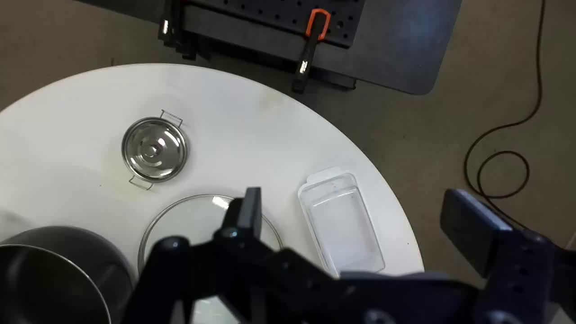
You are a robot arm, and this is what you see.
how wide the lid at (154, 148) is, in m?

0.096 m

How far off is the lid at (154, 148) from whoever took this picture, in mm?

498 mm

